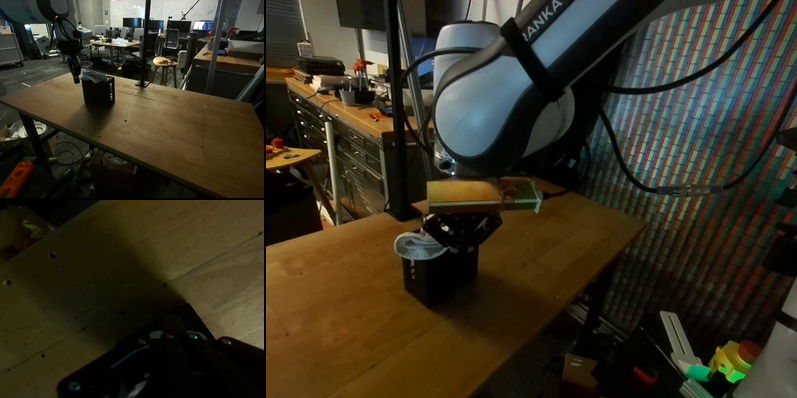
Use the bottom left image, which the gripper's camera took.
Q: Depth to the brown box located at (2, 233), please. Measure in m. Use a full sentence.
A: From the lens, the brown box located at (2, 233) is about 1.035 m away.
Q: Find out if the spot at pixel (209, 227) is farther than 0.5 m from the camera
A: no
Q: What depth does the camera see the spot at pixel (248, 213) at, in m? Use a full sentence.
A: Along the camera's viewing axis, the spot at pixel (248, 213) is 0.263 m out.
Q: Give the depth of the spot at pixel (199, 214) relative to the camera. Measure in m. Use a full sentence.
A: Looking through the camera, the spot at pixel (199, 214) is about 0.263 m away.
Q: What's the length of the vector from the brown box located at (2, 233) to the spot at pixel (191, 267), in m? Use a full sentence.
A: The brown box located at (2, 233) and the spot at pixel (191, 267) sit about 1.094 m from each other.
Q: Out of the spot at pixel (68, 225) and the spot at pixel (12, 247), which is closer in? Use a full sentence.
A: Depth-wise, of the spot at pixel (68, 225) and the spot at pixel (12, 247), the nearer is the spot at pixel (68, 225).
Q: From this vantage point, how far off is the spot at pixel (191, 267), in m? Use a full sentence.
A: The scene depth at the spot at pixel (191, 267) is 0.289 m.
